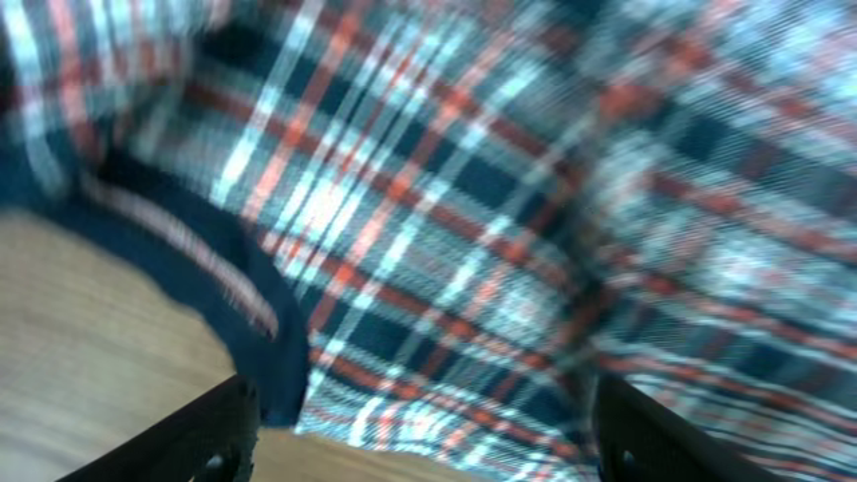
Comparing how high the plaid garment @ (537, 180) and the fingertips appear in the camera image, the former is higher.
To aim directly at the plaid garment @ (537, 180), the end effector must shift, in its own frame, up.
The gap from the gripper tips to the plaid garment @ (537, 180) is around 8.9 cm.
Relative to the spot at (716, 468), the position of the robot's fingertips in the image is higher.
